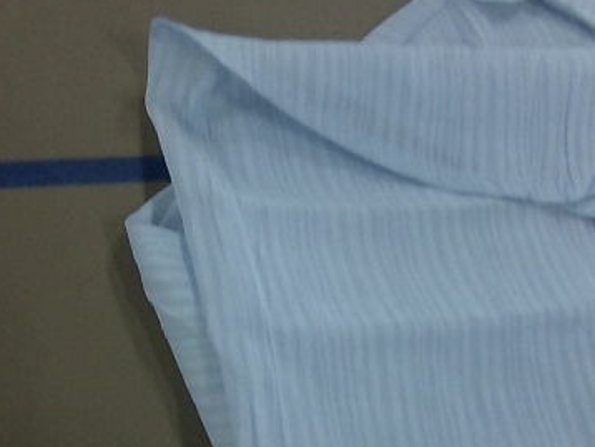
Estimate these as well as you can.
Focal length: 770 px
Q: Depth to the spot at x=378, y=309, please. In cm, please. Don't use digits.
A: Twenty-six centimetres.
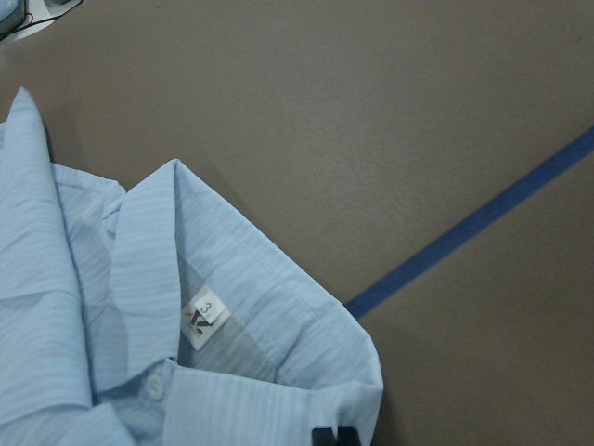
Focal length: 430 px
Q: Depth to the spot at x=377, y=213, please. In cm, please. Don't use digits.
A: Twenty-three centimetres.
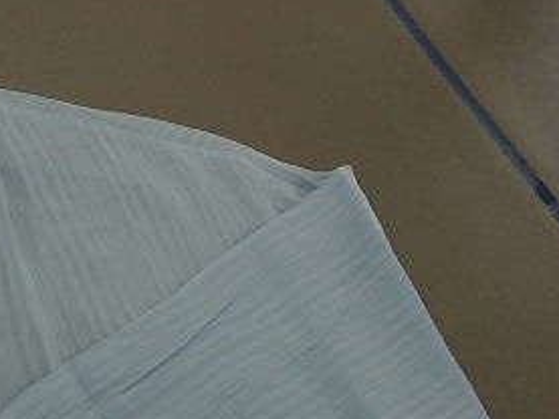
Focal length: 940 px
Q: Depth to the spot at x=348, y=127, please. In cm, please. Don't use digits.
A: Forty-eight centimetres.
